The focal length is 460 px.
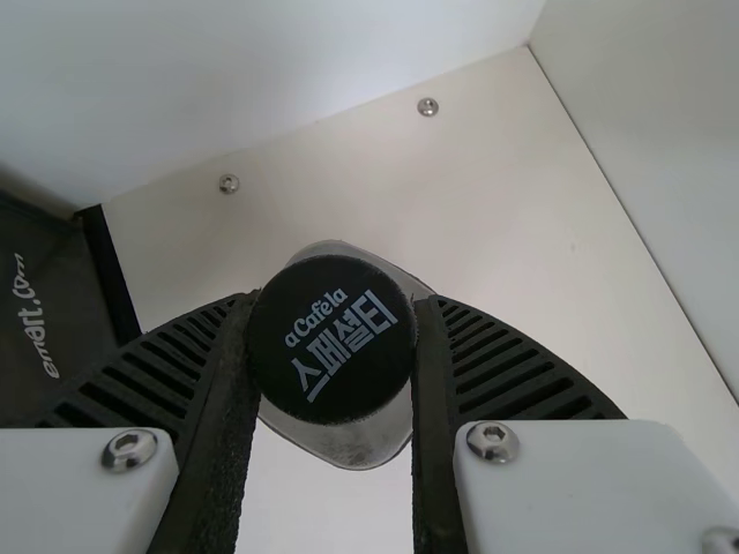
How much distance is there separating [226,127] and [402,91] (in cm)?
11.8

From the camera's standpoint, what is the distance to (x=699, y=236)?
238mm

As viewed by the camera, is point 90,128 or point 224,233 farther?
point 224,233

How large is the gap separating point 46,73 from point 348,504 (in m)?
0.251

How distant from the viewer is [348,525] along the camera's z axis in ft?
0.795

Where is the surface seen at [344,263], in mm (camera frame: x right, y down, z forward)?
(-5, -3, 96)

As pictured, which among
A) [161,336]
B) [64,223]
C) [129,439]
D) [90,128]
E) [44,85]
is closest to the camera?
[129,439]

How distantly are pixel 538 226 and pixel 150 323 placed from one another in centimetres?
24.3

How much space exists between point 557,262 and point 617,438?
0.229 metres

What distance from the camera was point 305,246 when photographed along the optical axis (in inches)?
10.98

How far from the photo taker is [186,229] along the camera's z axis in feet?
0.926

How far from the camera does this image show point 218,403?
0.079 metres

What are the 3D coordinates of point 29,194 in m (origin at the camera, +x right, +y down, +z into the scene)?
(-0.191, -0.046, 0.251)

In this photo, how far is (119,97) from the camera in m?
0.218

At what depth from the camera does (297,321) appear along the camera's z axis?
96mm

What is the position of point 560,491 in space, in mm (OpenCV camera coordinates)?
(24, 27, 56)

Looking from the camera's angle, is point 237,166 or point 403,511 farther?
point 237,166

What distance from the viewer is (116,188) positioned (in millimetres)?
280

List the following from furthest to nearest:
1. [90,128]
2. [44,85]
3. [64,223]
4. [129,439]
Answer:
[64,223]
[90,128]
[44,85]
[129,439]

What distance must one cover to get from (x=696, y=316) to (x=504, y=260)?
115 mm

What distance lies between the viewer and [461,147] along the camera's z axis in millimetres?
294

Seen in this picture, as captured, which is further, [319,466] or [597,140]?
[597,140]

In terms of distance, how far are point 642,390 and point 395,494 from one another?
0.502ft
